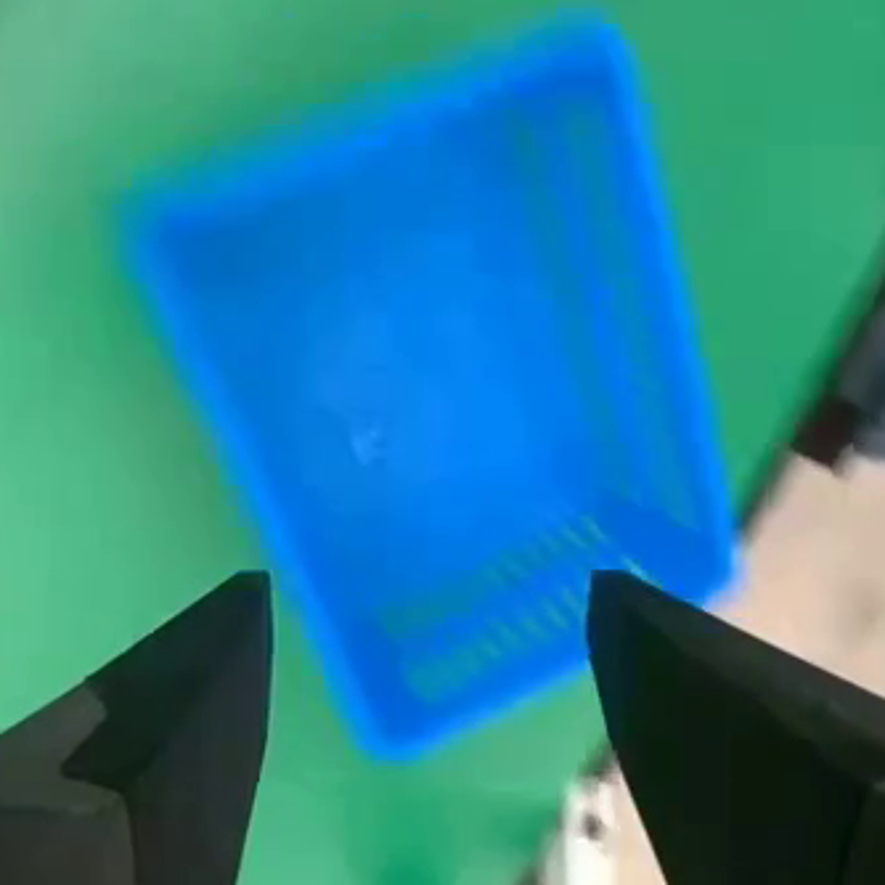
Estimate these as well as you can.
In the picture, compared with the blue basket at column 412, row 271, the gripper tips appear lower.
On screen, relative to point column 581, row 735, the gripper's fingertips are higher.
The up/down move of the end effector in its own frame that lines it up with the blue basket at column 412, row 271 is 2.2 centimeters up.
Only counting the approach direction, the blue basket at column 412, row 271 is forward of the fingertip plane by 15.5 centimeters.
